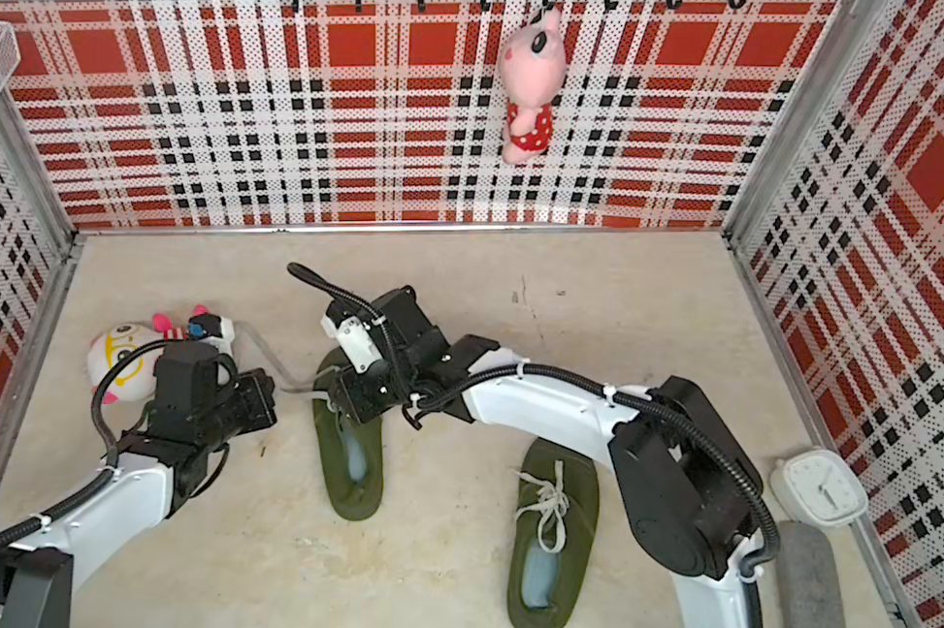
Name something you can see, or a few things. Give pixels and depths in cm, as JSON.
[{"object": "pink hanging plush toy", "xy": [532, 48], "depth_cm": 91.9}]
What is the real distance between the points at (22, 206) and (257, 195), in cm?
38.2
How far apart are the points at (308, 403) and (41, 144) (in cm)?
60.4
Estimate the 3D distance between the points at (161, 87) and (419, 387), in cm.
64.8
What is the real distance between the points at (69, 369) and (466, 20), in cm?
76.6
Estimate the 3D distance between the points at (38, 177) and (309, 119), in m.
0.451
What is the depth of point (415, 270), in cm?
118.5
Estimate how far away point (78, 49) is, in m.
0.999
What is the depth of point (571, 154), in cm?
117.9
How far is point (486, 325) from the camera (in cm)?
111.6
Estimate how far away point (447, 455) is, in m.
0.973
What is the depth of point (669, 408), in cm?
56.8
